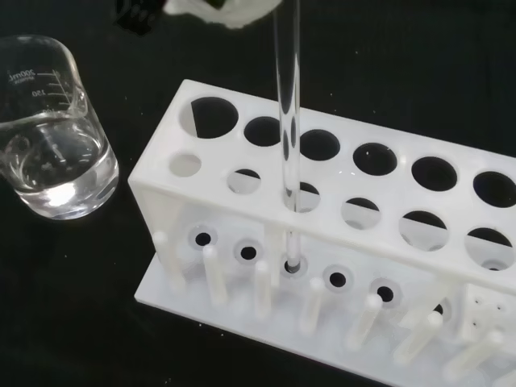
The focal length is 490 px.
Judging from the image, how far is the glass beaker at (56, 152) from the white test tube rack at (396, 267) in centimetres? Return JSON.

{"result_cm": 20.6}

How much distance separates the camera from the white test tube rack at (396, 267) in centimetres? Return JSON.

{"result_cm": 29.8}

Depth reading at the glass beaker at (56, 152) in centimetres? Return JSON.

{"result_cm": 27.1}

